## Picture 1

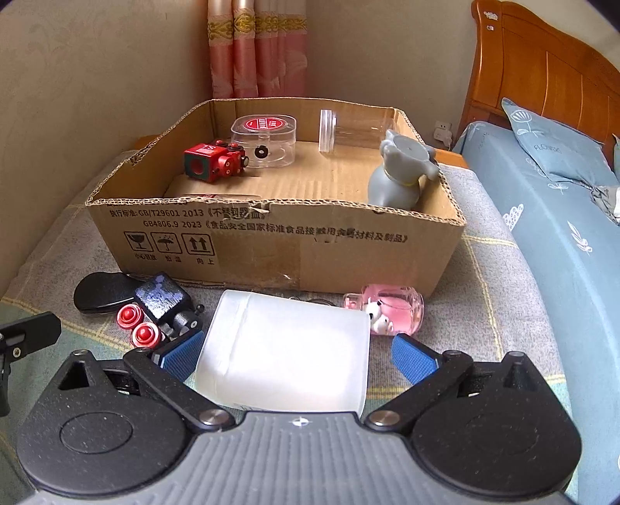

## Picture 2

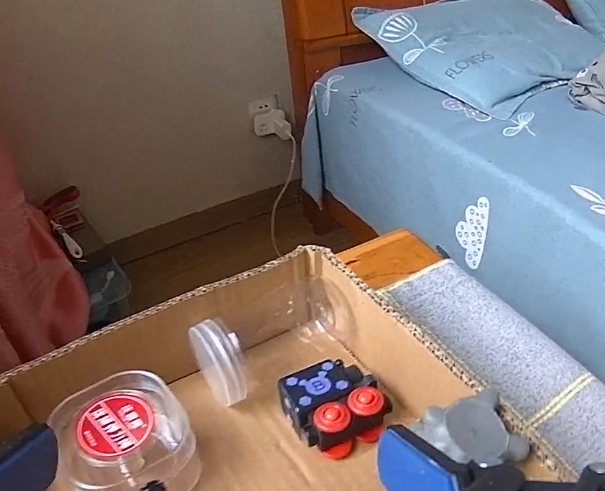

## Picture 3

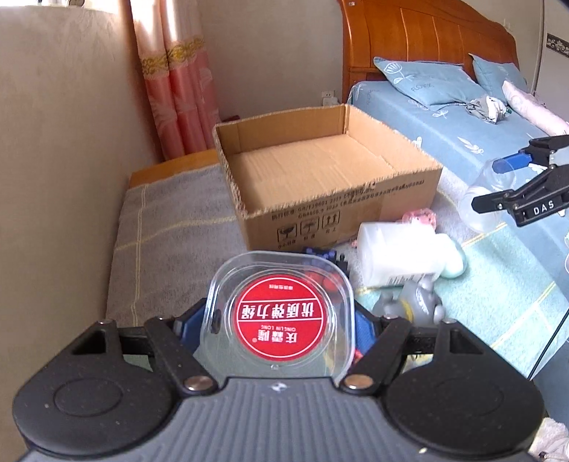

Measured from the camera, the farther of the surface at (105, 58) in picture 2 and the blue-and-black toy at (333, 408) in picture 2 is the surface at (105, 58) in picture 2.
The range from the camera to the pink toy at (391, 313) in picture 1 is 17.1 centimetres.
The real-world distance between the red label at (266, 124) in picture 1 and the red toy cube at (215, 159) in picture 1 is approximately 8.2 centimetres.
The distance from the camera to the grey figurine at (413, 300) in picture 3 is 21.3 centimetres.
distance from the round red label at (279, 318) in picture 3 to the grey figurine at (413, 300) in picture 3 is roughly 14.7 centimetres
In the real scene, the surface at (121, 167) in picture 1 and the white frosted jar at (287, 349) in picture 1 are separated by 19.0 centimetres, point to point.
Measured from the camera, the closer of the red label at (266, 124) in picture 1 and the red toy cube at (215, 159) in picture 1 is the red toy cube.
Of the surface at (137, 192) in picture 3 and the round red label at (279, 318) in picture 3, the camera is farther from the surface at (137, 192) in picture 3.
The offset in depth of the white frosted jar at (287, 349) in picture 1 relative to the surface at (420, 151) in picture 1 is -5.1 centimetres.
